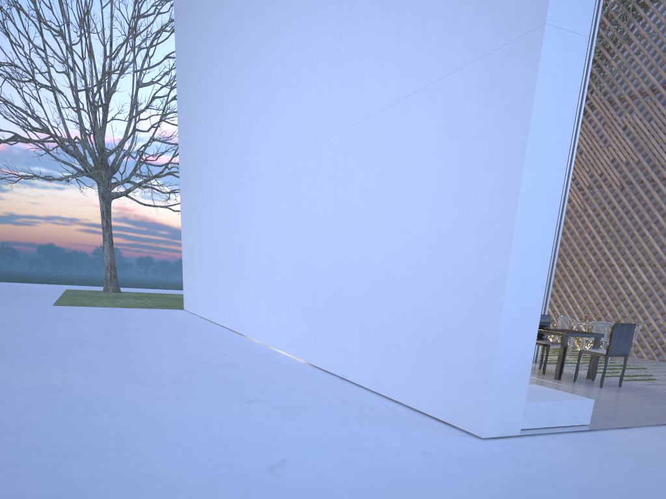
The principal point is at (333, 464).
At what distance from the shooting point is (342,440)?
6.72ft

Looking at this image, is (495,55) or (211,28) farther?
(211,28)

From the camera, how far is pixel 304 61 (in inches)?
136

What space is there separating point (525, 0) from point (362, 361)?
167 centimetres

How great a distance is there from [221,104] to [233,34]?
2.27 feet

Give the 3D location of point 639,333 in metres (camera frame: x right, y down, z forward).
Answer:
(3.11, -1.33, 5.44)

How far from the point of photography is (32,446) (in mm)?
1779

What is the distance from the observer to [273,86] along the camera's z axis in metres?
4.03

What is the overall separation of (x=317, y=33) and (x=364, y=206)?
4.29 ft

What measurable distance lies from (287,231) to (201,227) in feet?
11.3

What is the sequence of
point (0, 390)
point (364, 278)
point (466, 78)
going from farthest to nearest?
point (364, 278) → point (0, 390) → point (466, 78)

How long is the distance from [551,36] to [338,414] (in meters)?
1.52

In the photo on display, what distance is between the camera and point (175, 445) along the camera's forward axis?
73.7 inches

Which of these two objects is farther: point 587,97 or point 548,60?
point 587,97

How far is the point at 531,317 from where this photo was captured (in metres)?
2.06

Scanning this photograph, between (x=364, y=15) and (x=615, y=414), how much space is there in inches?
94.6

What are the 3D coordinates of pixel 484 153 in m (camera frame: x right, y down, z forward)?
(0.57, -1.17, 2.01)

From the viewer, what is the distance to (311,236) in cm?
360

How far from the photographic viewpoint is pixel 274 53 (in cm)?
397

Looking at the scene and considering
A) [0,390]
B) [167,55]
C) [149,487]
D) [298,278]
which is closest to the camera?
[149,487]

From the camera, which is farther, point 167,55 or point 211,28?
point 167,55

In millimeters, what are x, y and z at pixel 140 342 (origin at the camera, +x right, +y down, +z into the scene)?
(-1611, -1018, 4470)

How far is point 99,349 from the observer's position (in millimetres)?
3982
